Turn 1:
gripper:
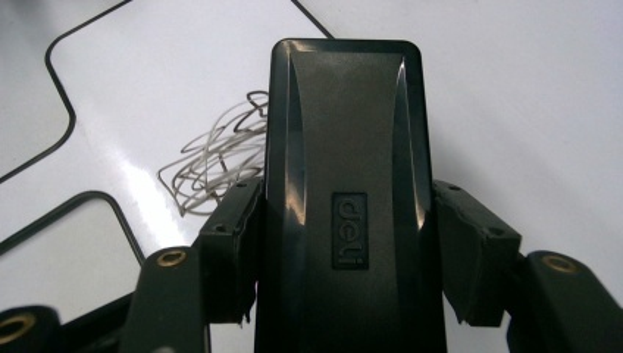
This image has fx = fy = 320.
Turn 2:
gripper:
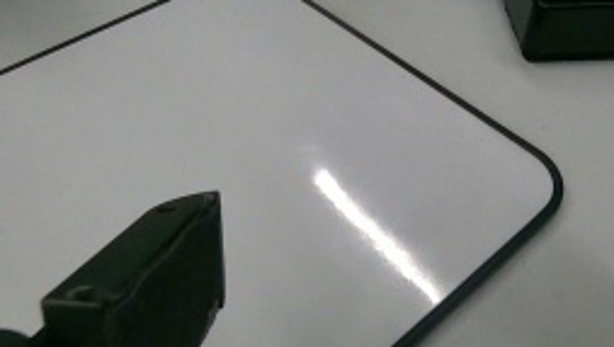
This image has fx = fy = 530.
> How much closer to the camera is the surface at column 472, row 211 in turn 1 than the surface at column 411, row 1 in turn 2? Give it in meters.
0.182 m.
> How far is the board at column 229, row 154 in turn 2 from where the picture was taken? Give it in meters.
Approximately 0.198 m.
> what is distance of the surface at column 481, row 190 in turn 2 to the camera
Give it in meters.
Approximately 0.172 m.
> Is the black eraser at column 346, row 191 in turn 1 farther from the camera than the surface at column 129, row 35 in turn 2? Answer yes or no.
No.
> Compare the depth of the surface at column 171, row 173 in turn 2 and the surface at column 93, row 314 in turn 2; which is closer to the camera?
The surface at column 93, row 314 in turn 2.
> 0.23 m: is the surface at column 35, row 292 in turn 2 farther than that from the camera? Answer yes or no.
No.
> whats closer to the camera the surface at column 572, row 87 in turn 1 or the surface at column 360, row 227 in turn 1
The surface at column 360, row 227 in turn 1.
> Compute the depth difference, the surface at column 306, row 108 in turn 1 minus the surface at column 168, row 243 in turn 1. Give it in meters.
Approximately -0.083 m.
